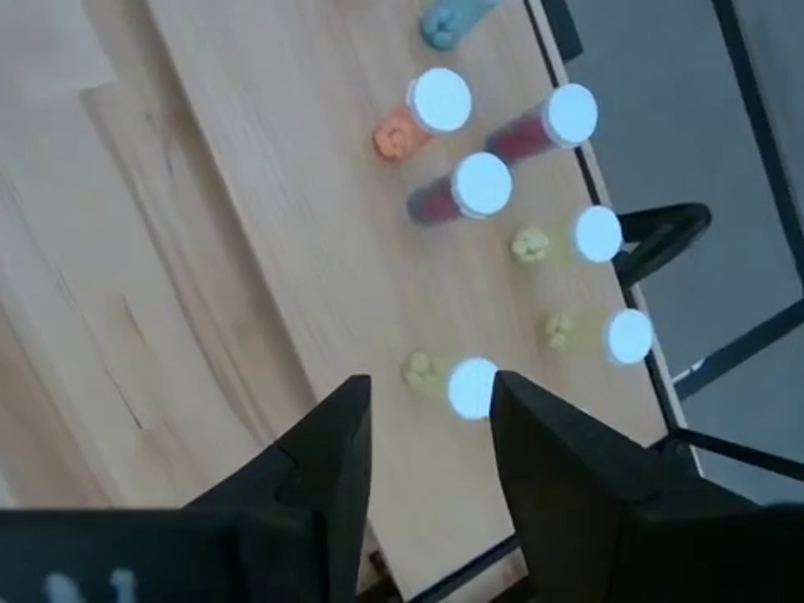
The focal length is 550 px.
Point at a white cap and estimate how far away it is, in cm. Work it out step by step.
Pixel: (438, 92)
Endpoints: (425, 72), (456, 129)
Size in pixels = sqrt((456 - 425)**2 + (129 - 72)**2) = 65 px
Physical size ~ 2.7 cm
Depth = focal length * physical size / size in pixels = 550 * 2.7 / 65 = 22.8 cm
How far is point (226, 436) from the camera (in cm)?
30.3
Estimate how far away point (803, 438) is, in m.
1.66
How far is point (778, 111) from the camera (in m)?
1.61
